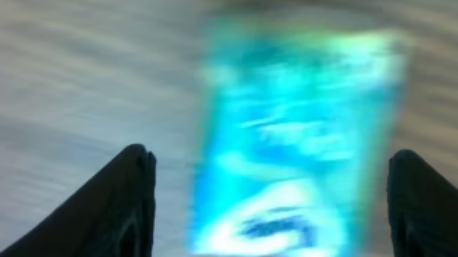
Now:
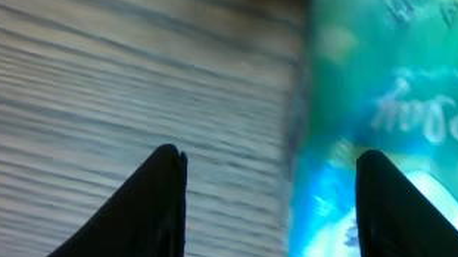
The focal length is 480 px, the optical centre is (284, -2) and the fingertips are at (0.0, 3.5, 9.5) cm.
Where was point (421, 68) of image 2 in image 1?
[296, 98]
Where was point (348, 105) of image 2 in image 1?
[240, 126]
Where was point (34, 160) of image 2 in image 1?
[2, 161]
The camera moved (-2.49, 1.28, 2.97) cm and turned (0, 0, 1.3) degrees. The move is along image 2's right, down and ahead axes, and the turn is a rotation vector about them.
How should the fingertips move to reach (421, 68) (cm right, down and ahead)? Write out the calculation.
Match in image 1: (296, 98)
Lens distortion: small
Without the rotation = (296, 98) rotated by (0, 0, -1.3) degrees = (298, 98)
Disparity in x = 298 − 421 = -123 px
Pixels from centre = 298 − 284 = 14 px
Depth = (focal length × move right − pixels from centre × move ahead) / disparity = (480 × (-2.49) − 14 × 2.97) / (-123) = (-1195.2 − 41.58) / (-123) = -1236.78 / (-123) = 10.1 cm
Right of the camera = (x − centre x) × depth / focal length = (421 − 284) × 10.1 / 480 = 2.9 cm
Down from the camera = (y − centre y) × depth / focal length = (68 − (-2)) × 10.1 / 480 = 1.5 cm
From the fingertips = (right, down, depth) − fingertips = (2.9, 1.5, 10.1) − (0.0, 3.5, 9.5) = (2.9, -2.0, 0.6) cm
Is that point where the fingertips would close? maybe
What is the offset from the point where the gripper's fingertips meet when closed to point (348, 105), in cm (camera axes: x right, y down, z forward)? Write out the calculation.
Match in image 1: (240, 126)
Lens distortion: small
Without the rotation = (240, 126) rotated by (0, 0, -1.3) degrees = (243, 127)
Disparity in x = 243 − 348 = -105 px
Pixels from centre = 243 − 284 = -41 px
Depth = (focal length × move right − pixels from centre × move ahead) / disparity = (480 × (-2.49) − (-41) × 2.97) / (-105) = (-1195.2 − (-121.77)) / (-105) = -1073.43 / (-105) = 10.2 cm
Right of the camera = (x − centre x) × depth / focal length = (348 − 284) × 10.2 / 480 = 1.4 cm
Down from the camera = (y − centre y) × depth / focal length = (105 − (-2)) × 10.2 / 480 = 2.3 cm
From the fingertips = (right, down, depth) − fingertips = (1.4, 2.3, 10.2) − (0.0, 3.5, 9.5) = (1.4, -1.2, 0.7) cm
Is that point where the fingertips would close? maybe
